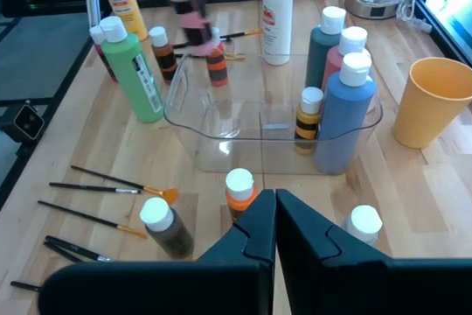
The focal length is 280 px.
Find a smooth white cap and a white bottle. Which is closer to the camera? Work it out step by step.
Smooth white cap: at (156, 213), depth ≈ 26.2 cm
White bottle: at (274, 13), depth ≈ 46.4 cm
Comparison: 26.2 < 46.4
Answer: smooth white cap
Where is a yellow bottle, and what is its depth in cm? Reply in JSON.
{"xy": [133, 25], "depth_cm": 59.7}
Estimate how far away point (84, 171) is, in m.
0.42
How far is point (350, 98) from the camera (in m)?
0.28
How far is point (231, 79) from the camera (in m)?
0.52
